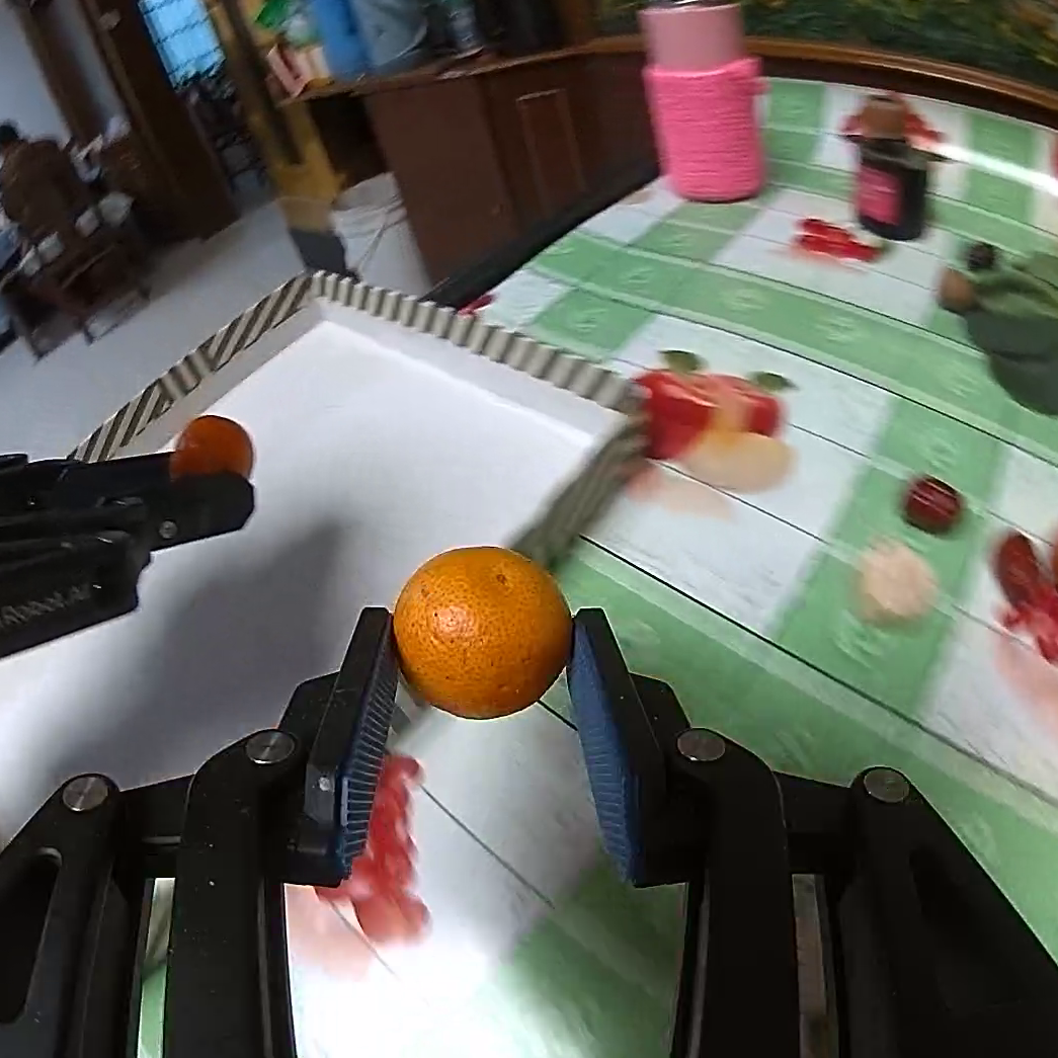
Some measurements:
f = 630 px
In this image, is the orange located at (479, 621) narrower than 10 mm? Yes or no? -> No.
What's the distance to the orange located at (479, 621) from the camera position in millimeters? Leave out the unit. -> 108
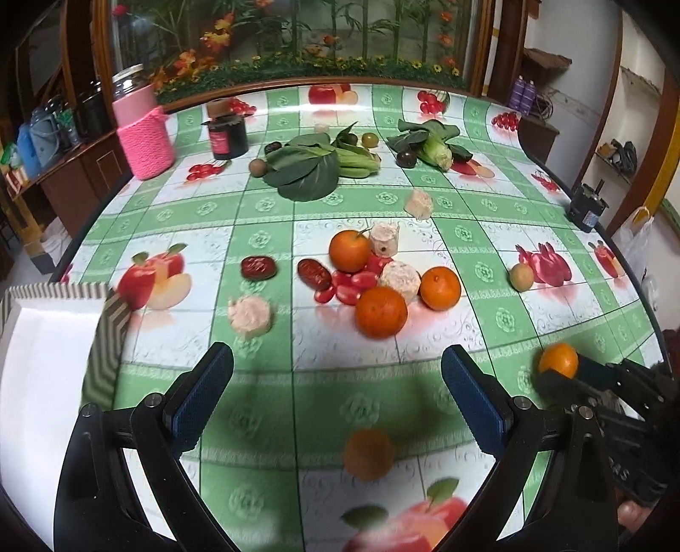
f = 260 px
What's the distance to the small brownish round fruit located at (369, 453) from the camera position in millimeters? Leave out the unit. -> 106
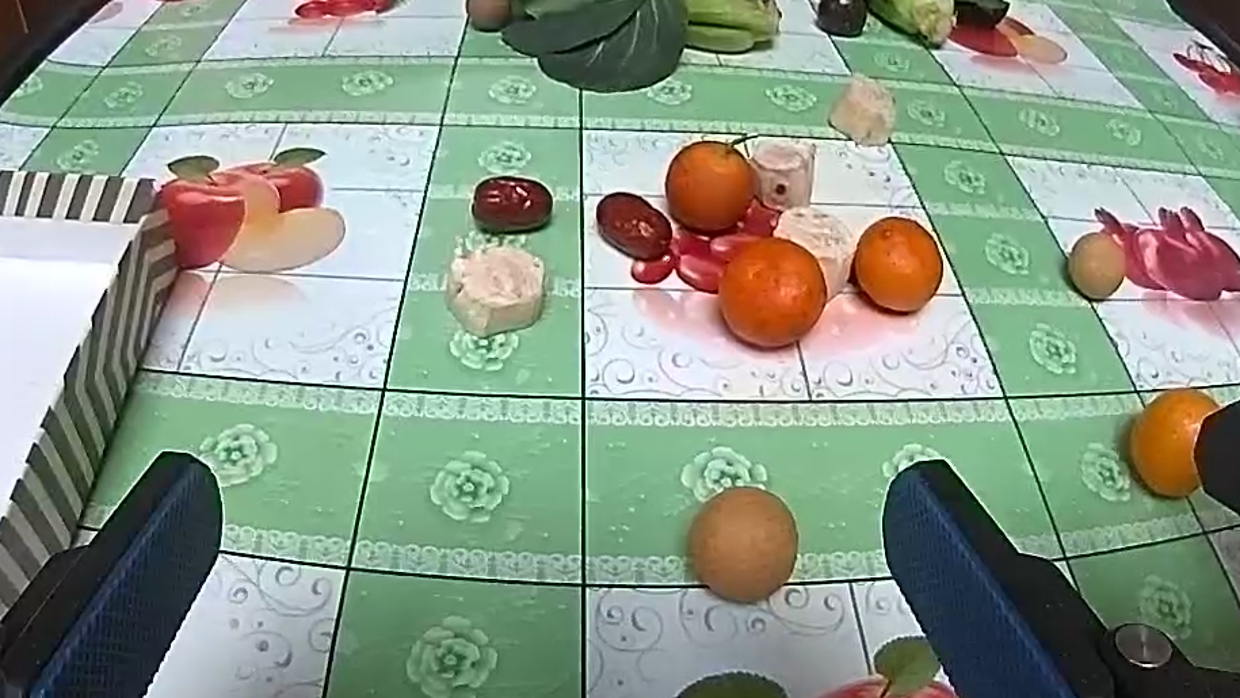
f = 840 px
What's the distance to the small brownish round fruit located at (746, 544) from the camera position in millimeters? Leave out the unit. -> 178
